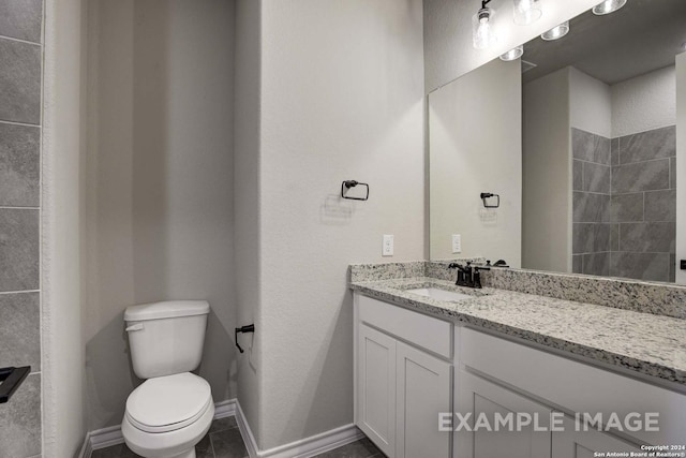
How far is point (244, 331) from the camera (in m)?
1.695
